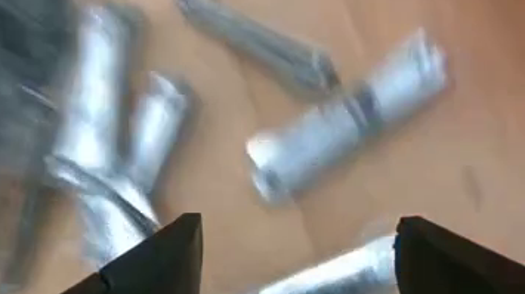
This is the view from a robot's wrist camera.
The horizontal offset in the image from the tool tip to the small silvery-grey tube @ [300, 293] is 0.3 inches right.
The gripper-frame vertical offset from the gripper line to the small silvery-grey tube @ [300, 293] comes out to 1.9 inches down.
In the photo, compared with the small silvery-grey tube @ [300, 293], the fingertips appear higher.
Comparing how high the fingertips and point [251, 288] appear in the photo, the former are higher.
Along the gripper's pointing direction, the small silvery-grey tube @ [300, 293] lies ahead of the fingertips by 1.6 inches.
